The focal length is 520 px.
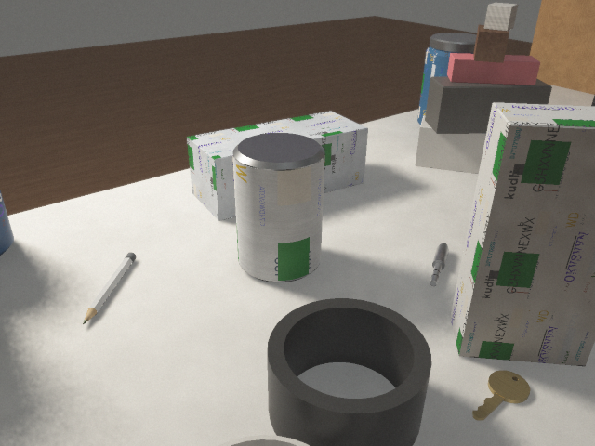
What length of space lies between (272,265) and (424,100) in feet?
1.495

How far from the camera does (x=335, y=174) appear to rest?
59.2cm

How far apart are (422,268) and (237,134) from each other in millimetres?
243

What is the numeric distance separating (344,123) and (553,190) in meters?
0.329

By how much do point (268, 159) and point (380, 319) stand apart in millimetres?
147

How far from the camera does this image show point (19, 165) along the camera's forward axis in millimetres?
2222

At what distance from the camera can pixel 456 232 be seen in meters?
0.522

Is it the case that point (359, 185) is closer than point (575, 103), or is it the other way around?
point (359, 185)

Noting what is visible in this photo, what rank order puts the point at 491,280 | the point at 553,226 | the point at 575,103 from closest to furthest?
the point at 553,226 → the point at 491,280 → the point at 575,103

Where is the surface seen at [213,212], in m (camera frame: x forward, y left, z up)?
(0.544, 0.087, 0.011)

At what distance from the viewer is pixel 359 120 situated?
2.810 meters

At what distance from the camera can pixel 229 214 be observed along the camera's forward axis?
53.9 cm

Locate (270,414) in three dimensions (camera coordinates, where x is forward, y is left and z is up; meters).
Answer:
(0.317, 0.017, -0.116)

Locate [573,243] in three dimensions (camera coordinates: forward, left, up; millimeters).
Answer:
(317, -167, -13)

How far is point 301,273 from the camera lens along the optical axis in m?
0.442

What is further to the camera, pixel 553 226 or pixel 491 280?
pixel 491 280

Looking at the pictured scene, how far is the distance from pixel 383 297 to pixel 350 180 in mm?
212

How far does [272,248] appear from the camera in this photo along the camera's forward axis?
42.4cm

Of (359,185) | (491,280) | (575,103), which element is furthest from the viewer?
(575,103)

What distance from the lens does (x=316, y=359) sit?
1.172ft

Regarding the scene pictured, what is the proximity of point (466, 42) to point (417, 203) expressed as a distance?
279 millimetres

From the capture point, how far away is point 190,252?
1.591ft

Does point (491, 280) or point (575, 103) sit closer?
point (491, 280)
